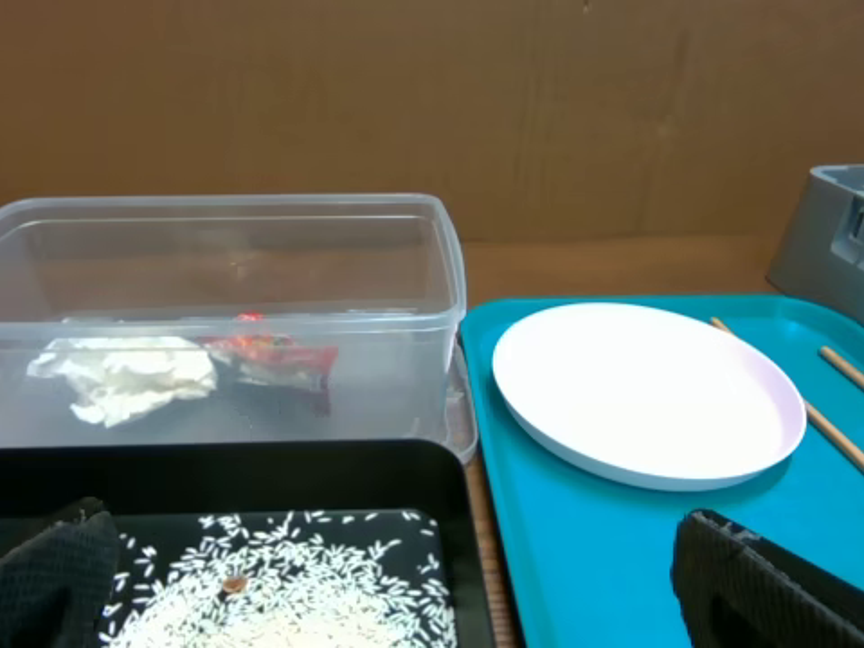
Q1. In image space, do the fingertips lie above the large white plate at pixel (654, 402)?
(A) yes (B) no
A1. (B) no

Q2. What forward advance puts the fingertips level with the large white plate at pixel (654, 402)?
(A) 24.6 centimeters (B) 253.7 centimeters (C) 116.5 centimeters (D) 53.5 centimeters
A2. (A) 24.6 centimeters

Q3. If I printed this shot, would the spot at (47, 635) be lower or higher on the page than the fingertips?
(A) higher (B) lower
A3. (B) lower

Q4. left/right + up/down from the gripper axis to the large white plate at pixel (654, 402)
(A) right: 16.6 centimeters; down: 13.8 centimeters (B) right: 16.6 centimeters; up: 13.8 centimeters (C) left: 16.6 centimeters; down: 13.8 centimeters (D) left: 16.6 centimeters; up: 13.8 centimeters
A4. (A) right: 16.6 centimeters; down: 13.8 centimeters

